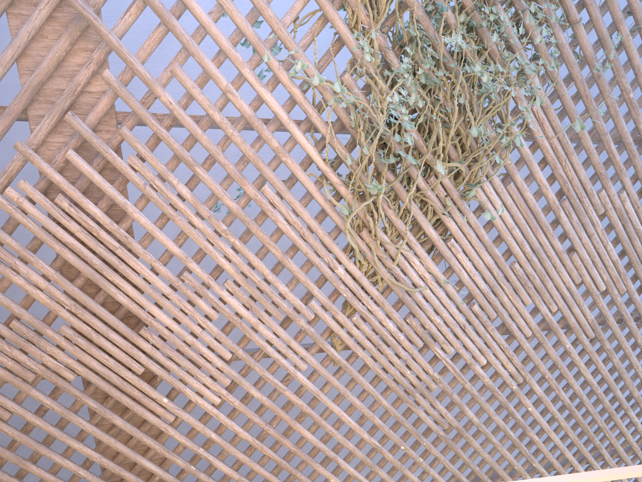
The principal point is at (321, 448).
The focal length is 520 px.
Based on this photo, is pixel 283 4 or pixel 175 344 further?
pixel 283 4

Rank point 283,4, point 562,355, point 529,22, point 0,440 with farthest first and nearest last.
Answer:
point 0,440, point 283,4, point 562,355, point 529,22

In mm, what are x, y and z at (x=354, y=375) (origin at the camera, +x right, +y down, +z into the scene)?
(137, -297, 2104)

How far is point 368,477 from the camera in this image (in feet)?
7.88

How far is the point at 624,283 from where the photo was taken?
7.89 feet

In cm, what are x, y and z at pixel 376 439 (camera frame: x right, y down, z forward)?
(42, -7, 389)

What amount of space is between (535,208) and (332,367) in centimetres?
174

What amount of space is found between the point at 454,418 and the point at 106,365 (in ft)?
5.04

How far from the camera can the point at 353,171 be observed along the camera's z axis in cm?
179

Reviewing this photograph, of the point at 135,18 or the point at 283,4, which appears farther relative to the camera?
the point at 283,4

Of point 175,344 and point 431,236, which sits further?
point 431,236

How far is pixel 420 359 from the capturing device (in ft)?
7.14

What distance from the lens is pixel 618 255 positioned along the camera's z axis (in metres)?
2.40

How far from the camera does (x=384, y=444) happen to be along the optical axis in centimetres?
235

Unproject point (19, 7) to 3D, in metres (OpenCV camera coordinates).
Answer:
(-0.83, -1.21, 1.42)

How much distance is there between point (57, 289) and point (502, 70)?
5.29ft

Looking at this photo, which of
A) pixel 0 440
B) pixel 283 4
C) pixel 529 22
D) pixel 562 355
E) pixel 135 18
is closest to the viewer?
pixel 135 18

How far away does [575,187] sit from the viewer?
212 cm

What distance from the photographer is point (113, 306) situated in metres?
1.79

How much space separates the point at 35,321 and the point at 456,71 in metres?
1.65

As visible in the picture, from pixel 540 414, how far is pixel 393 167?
4.41ft

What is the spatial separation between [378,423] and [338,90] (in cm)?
120

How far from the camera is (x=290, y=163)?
1720 mm
